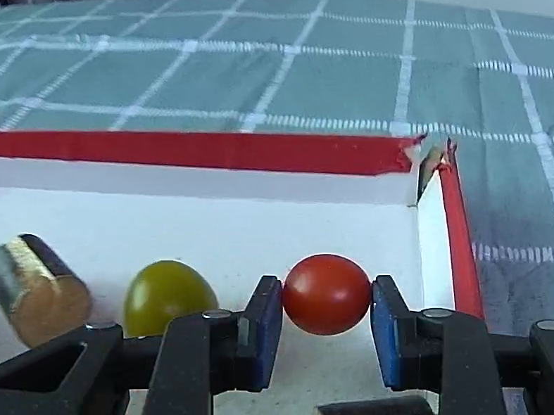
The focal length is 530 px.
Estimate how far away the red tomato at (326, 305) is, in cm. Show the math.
Actual span ≈ 2.2 cm
Endpoints: (326, 254), (326, 335)
Span in pixels = 335 - 254 = 81 px
Distance from the camera = focal length · actual span / span in pixels = 530 · 2.2 / 81 = 14.4 cm
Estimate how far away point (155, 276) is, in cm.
17.7
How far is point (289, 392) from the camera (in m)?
0.17
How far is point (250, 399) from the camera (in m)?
0.17
